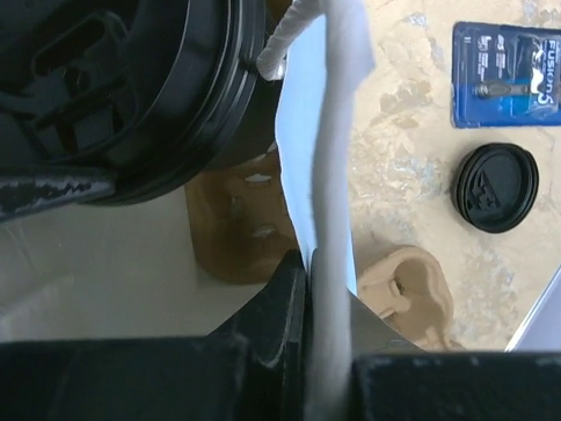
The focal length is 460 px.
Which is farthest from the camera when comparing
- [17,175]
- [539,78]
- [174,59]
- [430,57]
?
[539,78]

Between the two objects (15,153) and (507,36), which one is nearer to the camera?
(15,153)

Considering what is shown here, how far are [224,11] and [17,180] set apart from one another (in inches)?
2.21

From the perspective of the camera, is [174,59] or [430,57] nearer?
[174,59]

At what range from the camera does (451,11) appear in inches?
16.85

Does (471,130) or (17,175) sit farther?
(471,130)

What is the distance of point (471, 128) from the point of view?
45.4cm

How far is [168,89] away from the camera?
9.7cm

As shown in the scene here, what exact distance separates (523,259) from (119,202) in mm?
505

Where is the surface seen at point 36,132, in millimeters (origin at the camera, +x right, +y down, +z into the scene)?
(-55, -18, 107)

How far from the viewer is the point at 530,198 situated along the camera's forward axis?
45.7cm

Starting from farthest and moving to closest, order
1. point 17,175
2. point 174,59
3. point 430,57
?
point 430,57, point 174,59, point 17,175

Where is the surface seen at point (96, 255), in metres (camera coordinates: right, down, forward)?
(-0.144, 0.036, 0.372)

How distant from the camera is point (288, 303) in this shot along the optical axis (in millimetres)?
99

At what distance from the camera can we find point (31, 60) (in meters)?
0.109

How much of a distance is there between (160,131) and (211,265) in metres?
0.304

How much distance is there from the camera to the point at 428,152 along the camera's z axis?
44.5cm

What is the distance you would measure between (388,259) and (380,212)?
0.070m

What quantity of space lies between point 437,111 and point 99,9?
15.51 inches

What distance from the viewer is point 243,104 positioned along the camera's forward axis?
10.8cm

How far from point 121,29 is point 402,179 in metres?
0.375

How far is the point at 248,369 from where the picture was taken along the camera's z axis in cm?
3.8

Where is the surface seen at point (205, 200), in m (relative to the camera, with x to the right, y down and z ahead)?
(-0.061, -0.009, 0.384)
